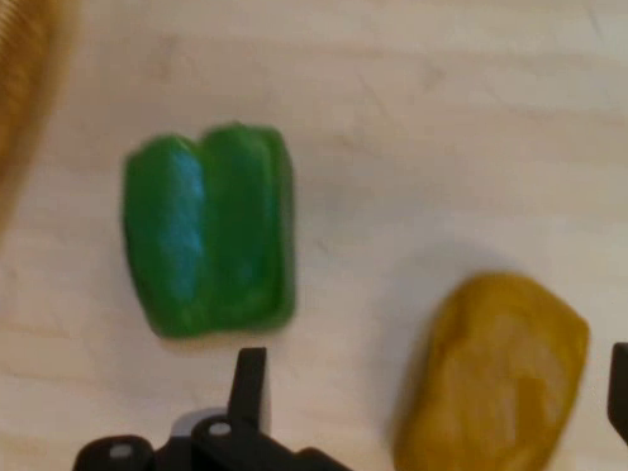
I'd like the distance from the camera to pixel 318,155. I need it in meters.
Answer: 0.357 m
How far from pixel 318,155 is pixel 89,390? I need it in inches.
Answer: 5.9 in
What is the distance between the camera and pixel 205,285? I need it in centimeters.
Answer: 28.8 cm
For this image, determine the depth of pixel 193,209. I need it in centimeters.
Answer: 28.8 cm
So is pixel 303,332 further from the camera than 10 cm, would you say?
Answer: yes
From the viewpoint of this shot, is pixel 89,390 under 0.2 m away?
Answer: no
